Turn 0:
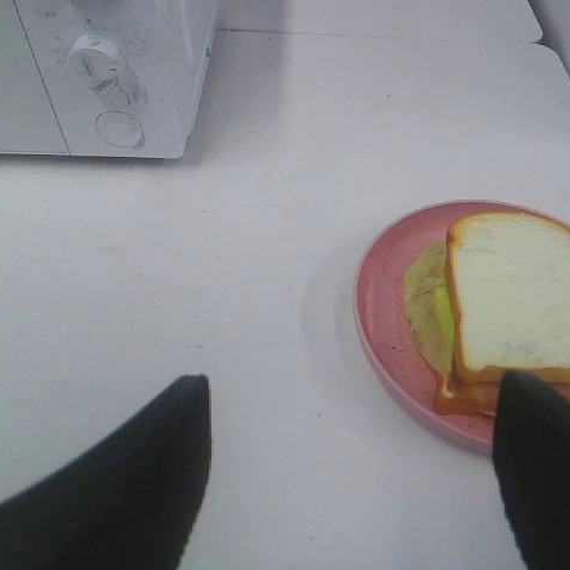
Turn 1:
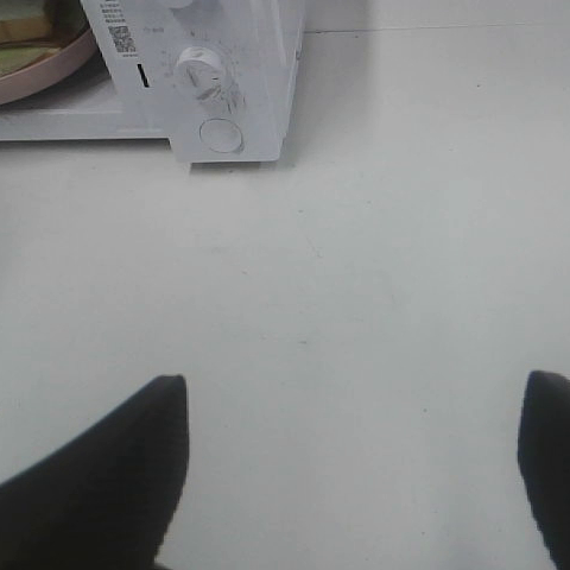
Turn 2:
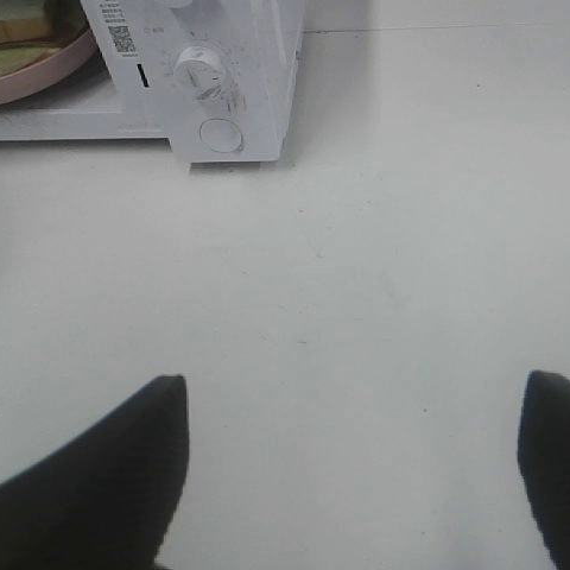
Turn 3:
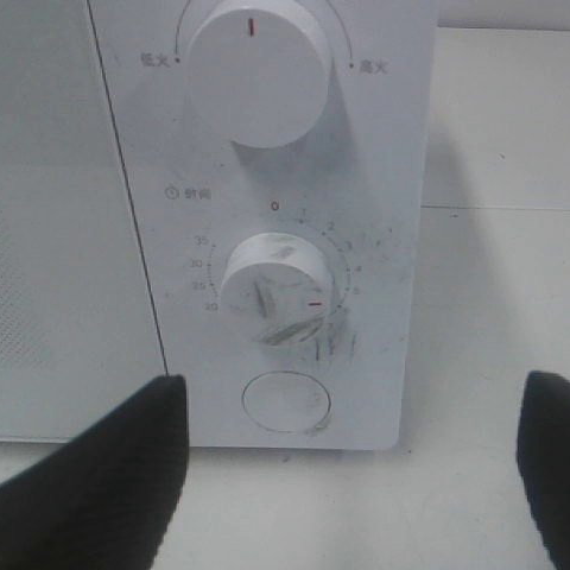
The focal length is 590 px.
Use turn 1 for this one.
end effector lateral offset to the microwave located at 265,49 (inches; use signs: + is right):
-2
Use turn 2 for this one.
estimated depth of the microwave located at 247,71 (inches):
18
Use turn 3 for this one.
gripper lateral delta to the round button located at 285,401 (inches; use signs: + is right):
-1
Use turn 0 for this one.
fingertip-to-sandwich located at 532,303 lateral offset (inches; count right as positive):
+5
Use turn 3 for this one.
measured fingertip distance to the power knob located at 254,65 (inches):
4
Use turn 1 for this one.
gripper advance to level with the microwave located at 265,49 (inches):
15
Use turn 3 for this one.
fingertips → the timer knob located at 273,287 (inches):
3
